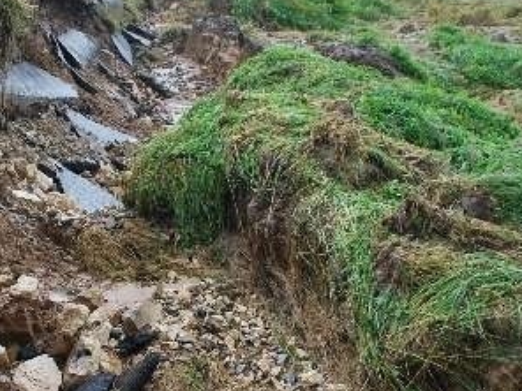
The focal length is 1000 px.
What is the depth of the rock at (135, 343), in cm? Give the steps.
Opposite edges: (117, 347), (158, 337)
Physical size ≈ 28.8 cm
Size in pixels = √((158 - 117)² + (347 - 337)²) = 42 px
Depth = focal length × physical size / size in pixels = 1000 × 28.8 / 42 = 685.7 cm
